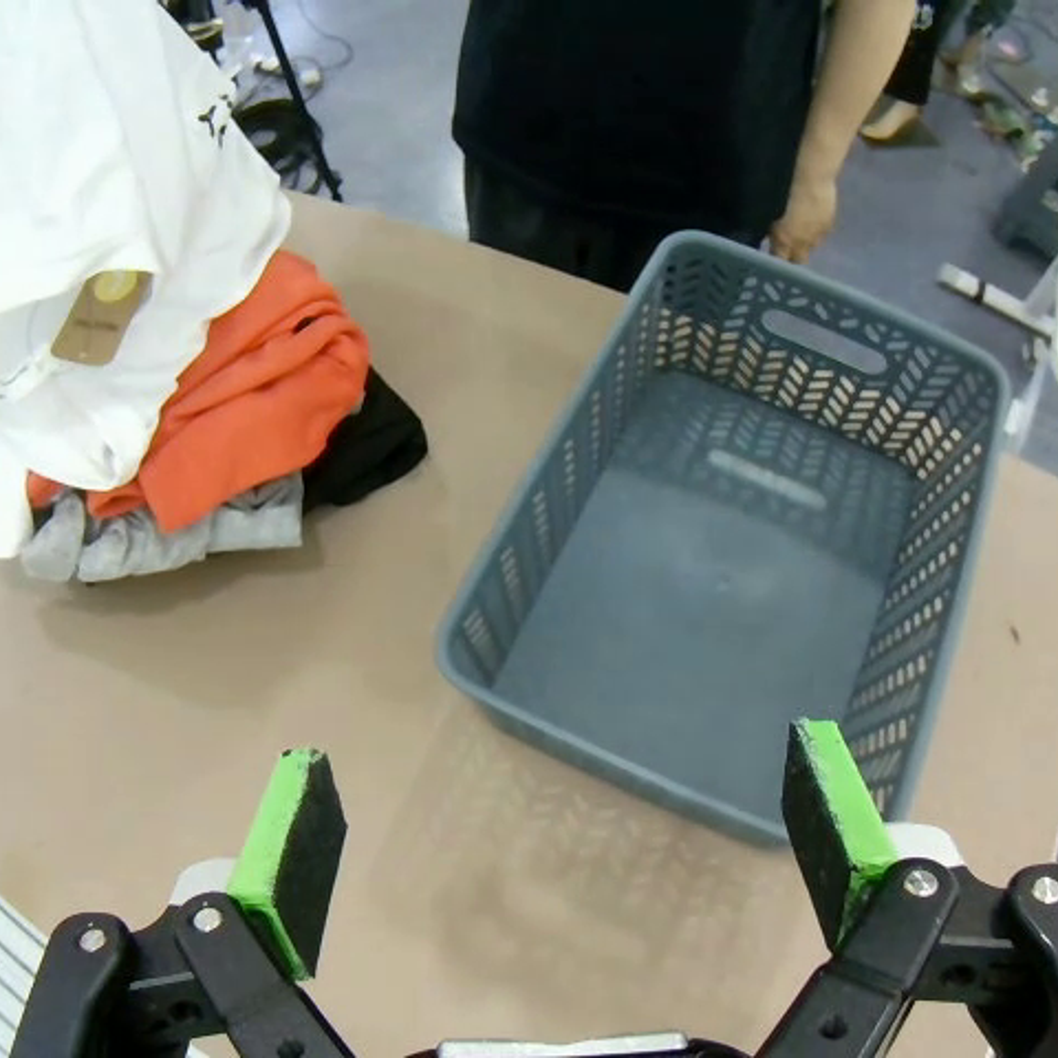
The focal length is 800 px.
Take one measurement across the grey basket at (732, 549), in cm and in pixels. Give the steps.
Physical size ≈ 22.1 cm
Edge pixels: (542, 451), (954, 635)
Apparent size = sqrt((954 - 542)^2 + (635 - 451)^2) = 451 px
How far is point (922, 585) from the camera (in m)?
0.425
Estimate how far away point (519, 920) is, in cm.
41.2
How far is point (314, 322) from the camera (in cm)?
45.0
